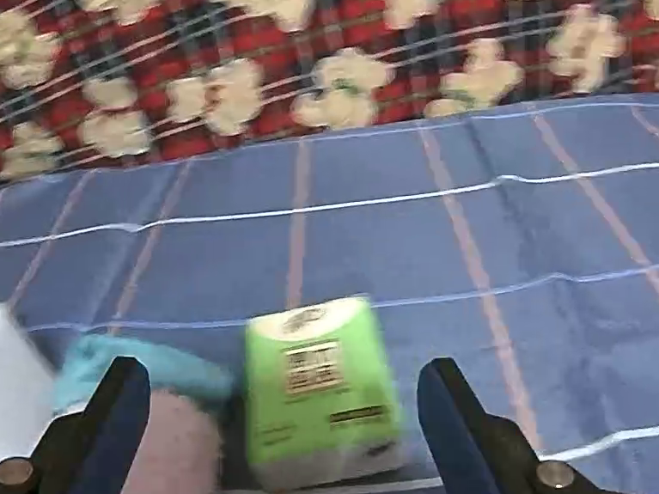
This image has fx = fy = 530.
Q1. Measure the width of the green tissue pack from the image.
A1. 2.0 in.

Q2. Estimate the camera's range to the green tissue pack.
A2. 6.3 in.

